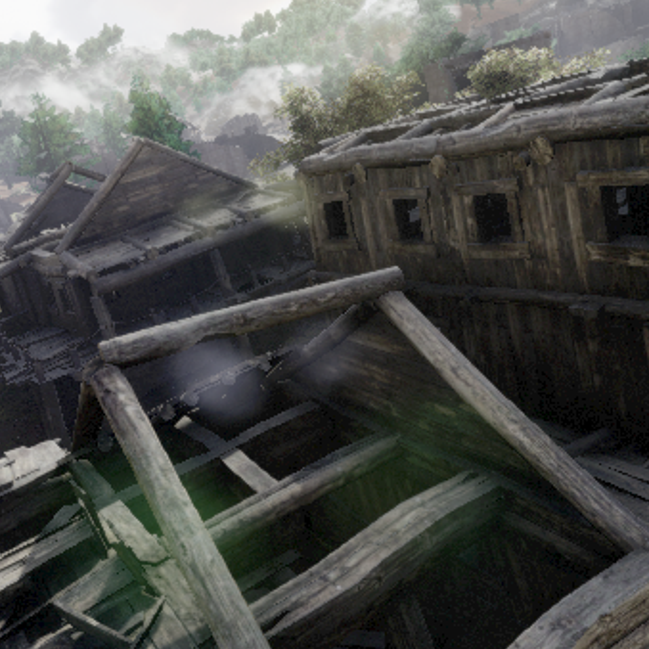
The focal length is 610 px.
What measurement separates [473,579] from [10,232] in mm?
27711

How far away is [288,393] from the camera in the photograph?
13905 mm

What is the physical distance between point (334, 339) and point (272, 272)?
12308 millimetres

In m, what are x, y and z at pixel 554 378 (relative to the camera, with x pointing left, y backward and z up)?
(-4.01, -11.57, -0.90)

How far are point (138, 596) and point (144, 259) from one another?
13.5 metres

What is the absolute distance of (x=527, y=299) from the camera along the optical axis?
36.8 ft

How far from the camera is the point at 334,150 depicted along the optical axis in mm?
15578

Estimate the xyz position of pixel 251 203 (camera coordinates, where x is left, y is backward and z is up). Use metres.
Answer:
(2.93, -23.63, 4.80)

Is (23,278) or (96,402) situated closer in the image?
(96,402)

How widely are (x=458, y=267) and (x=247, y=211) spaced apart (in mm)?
11762

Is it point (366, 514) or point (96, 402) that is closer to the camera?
point (96, 402)

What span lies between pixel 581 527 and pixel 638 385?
3.16 m

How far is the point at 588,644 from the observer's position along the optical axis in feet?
22.2

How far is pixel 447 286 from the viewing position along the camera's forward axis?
12713mm

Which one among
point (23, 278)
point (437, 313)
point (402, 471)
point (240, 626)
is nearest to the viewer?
point (240, 626)

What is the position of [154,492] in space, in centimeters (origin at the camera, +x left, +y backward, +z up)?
(200, -710, -193)

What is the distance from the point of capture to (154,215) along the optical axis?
22.4 metres

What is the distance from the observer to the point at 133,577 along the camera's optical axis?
813cm

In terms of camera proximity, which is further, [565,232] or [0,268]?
[0,268]

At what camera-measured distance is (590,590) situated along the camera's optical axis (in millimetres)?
7208

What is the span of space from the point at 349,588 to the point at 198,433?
218 inches

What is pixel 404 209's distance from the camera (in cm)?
1328

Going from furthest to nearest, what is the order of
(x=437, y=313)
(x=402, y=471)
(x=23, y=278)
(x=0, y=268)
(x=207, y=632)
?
1. (x=23, y=278)
2. (x=0, y=268)
3. (x=437, y=313)
4. (x=402, y=471)
5. (x=207, y=632)
